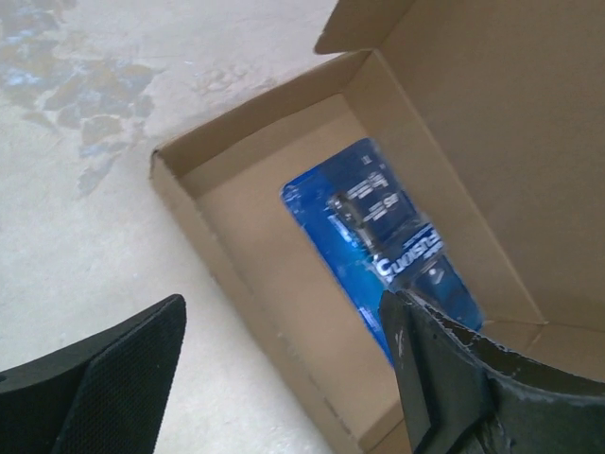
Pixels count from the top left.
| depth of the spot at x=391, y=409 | 31.3 centimeters. |
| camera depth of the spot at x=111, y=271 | 27.7 centimeters. |
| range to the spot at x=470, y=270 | 35.2 centimeters. |
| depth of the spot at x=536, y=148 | 24.1 centimeters. |
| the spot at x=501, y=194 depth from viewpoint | 28.4 centimeters. |
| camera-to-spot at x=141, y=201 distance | 29.6 centimeters. |
